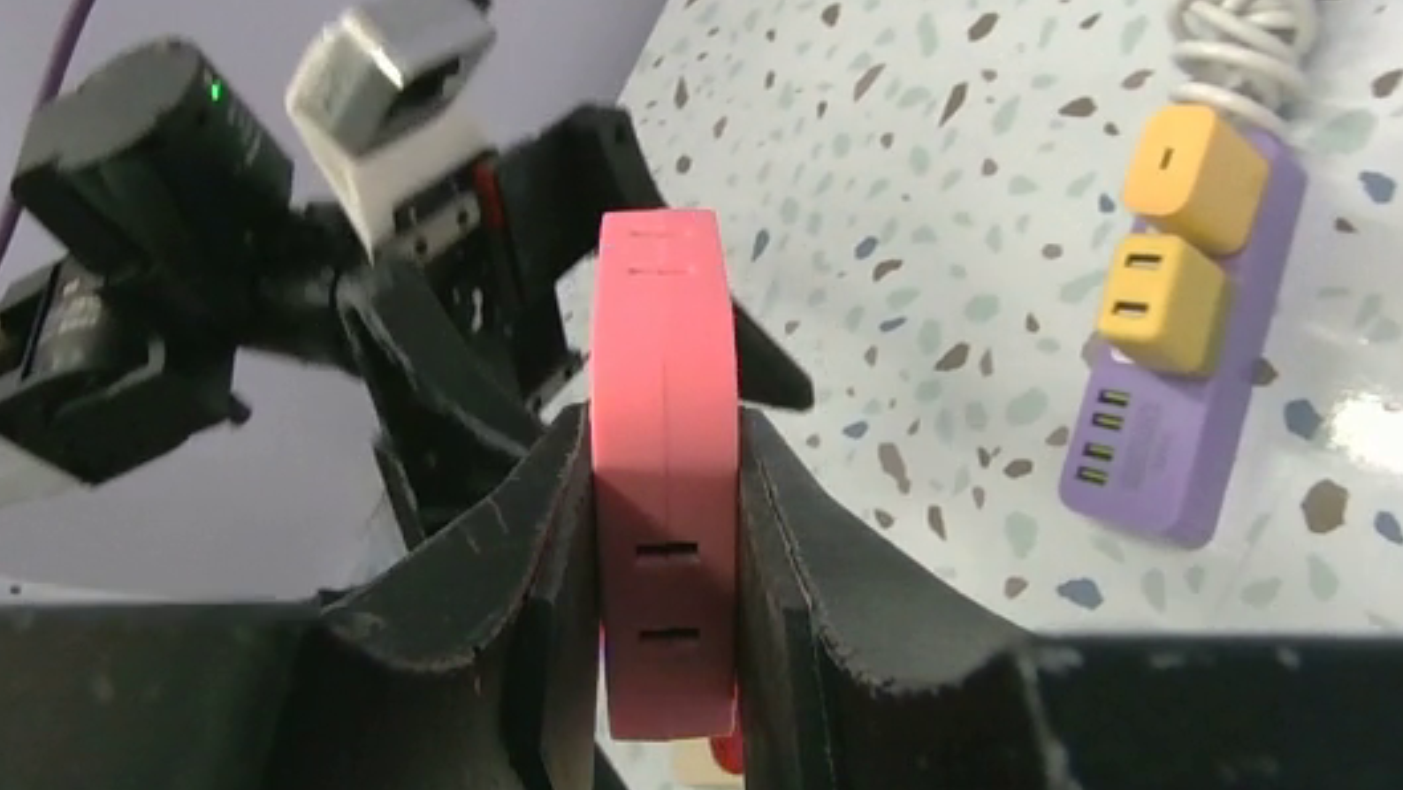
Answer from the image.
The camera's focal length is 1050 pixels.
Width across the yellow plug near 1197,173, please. 0.048 meters
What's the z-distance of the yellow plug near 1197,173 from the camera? 0.360 meters
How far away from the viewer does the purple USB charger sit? 0.382 meters
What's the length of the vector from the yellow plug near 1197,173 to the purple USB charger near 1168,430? 0.095 meters
